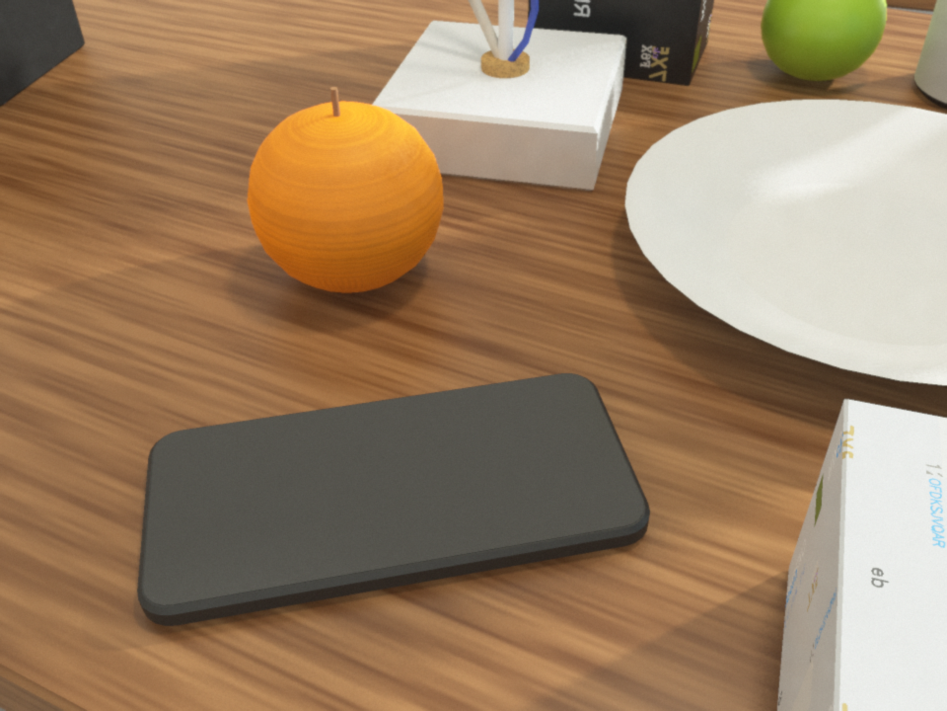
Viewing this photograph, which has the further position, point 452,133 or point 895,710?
point 452,133

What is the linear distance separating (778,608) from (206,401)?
194mm

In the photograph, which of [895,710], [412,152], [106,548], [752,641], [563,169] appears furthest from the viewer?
[563,169]

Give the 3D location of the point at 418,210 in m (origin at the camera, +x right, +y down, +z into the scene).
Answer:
(-0.020, -0.052, 0.336)

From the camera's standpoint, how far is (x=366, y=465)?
0.287 metres

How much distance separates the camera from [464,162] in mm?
426

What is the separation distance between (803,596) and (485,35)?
310 mm

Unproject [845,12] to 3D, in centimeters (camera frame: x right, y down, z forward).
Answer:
(18.3, -16.8, 46.2)

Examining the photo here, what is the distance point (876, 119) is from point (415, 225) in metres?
0.231

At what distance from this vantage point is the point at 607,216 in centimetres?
40.6

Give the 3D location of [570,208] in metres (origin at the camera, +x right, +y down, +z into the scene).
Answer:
(0.042, -0.064, 0.411)

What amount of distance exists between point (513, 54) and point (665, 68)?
0.104 metres

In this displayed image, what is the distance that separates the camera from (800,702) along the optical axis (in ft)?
0.657

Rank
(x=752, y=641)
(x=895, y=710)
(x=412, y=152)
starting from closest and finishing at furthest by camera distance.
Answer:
(x=895, y=710) < (x=752, y=641) < (x=412, y=152)

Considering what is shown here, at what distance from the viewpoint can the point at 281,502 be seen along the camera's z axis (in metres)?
0.277

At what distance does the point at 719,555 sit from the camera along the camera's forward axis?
27.0 cm

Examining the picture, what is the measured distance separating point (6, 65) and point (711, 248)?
376mm

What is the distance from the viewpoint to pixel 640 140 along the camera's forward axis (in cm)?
45.7

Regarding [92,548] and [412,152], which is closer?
[92,548]

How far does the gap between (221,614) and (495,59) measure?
29.3 centimetres

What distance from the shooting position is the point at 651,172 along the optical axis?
392 millimetres

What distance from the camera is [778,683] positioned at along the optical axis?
0.239m

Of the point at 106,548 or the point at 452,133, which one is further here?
the point at 452,133
